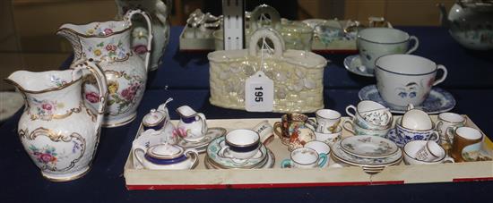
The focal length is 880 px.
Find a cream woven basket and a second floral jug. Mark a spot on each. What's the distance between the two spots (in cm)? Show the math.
Cream woven basket: at (276, 66), depth ≈ 159.4 cm
Second floral jug: at (112, 64), depth ≈ 153.4 cm
Difference across the image ≈ 28.8 cm
Depth difference = 159.4 - 153.4 = 6.0 cm
Distance = √(difference across the image² + depth difference²) = √(28.8² + 6.0²) = 29.4 cm
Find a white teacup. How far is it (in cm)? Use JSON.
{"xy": [406, 79], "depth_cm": 159.7}
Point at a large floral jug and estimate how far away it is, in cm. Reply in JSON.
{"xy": [60, 120], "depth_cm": 137.4}
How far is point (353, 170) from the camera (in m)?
1.382
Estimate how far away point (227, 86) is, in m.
1.632
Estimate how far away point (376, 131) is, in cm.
149.9
